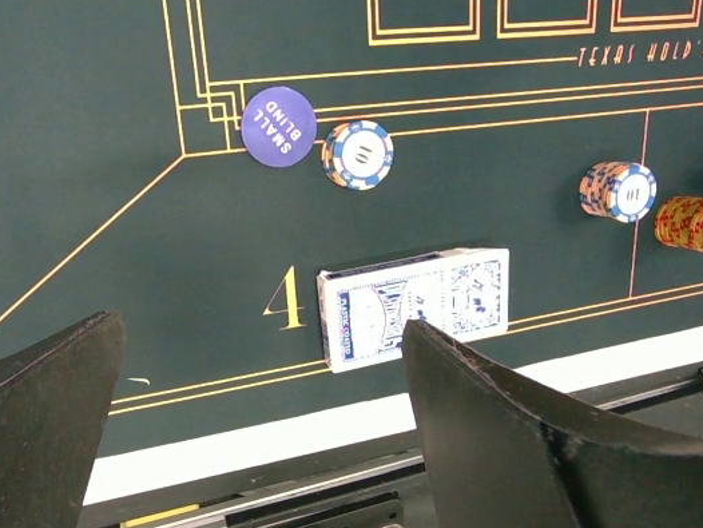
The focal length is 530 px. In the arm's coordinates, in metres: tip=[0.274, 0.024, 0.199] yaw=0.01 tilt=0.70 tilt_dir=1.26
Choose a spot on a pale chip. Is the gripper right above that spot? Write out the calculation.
Pale chip: at (618, 191)
Going straight down, the gripper lands at: (197, 229)
Gap right in the picture ≈ 0.289 m
Gap up in the picture ≈ 0.022 m
Picture right, in the arm's axes = (cos(yaw), sin(yaw)) = (cos(0.01), sin(0.01)) = (1.000, 0.010)
Picture up, in the arm's axes = (-sin(yaw), cos(yaw)) = (-0.010, 1.000)
Move = gap right × picture right + gap up × picture up = 0.289 × (1.000, 0.010) + 0.022 × (-0.010, 1.000) = (0.289, 0.025) m
New position = tip + move = (0.274, 0.024) + (0.289, 0.025) = (0.563, 0.049) m
Length of the move = √(0.289² + 0.025²) = 0.290 m
Lined up (within 0.02 m)? 0.290 ≥ 0.02, so no
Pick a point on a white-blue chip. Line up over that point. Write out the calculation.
White-blue chip: at (357, 154)
Going straight down, the gripper lands at: (197, 229)
Gap right in the picture ≈ 0.097 m
Gap up in the picture ≈ 0.046 m
Picture right, in the arm's axes = (cos(yaw), sin(yaw)) = (cos(0.01), sin(0.01)) = (1.000, 0.010)
Picture up, in the arm's axes = (-sin(yaw), cos(yaw)) = (-0.010, 1.000)
Move = gap right × picture right + gap up × picture up = 0.097 × (1.000, 0.010) + 0.046 × (-0.010, 1.000) = (0.097, 0.047) m
New position = tip + move = (0.274, 0.024) + (0.097, 0.047) = (0.371, 0.071) m
Length of the move = √(0.097² + 0.047²) = 0.108 m
Lined up to begin with (within 0.02 m)? 0.108 ≥ 0.02, so no
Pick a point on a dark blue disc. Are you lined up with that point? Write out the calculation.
Dark blue disc: at (278, 126)
Going straight down, the gripper lands at: (197, 229)
Gap right in the picture ≈ 0.051 m
Gap up in the picture ≈ 0.062 m
Picture right, in the arm's axes = (cos(yaw), sin(yaw)) = (cos(0.01), sin(0.01)) = (1.000, 0.010)
Picture up, in the arm's axes = (-sin(yaw), cos(yaw)) = (-0.010, 1.000)
Move = gap right × picture right + gap up × picture up = 0.051 × (1.000, 0.010) + 0.062 × (-0.010, 1.000) = (0.050, 0.063) m
New position = tip + move = (0.274, 0.024) + (0.050, 0.063) = (0.324, 0.087) m
Length of the move = √(0.050² + 0.063²) = 0.080 m
Lined up (within 0.02 m)? 0.080 ≥ 0.02, so no
